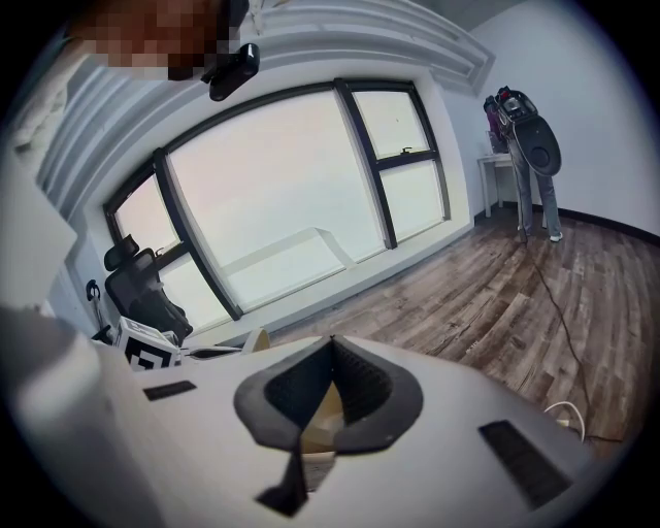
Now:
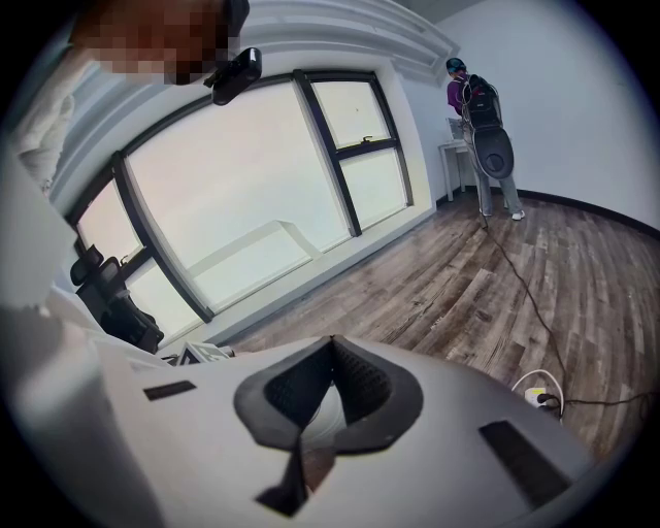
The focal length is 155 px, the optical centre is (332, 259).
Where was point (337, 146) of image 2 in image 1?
[378, 157]
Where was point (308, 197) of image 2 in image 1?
[346, 206]
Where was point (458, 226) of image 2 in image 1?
[496, 245]
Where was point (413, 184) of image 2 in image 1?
[451, 197]
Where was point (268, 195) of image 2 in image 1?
[307, 202]
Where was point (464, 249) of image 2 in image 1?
[502, 270]
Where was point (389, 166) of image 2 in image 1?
[427, 178]
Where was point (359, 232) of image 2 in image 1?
[394, 244]
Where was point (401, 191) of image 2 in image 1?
[439, 204]
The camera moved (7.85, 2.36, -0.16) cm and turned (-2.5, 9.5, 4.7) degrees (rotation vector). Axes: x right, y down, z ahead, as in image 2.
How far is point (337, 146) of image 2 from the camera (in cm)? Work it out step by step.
Match in image 1: (378, 157)
Lens distortion: too large to triangulate
Estimated depth ≈ 127.7 cm
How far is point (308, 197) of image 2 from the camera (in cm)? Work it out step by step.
Match in image 1: (346, 206)
Lens distortion: small
Corrected for the turn = (346, 206) rotated by (2.5, -9.5, -4.7) degrees = (316, 198)
Parallax in x = 316 - 308 = 8 px, too small to triangulate
Estimated depth ≈ 134.5 cm
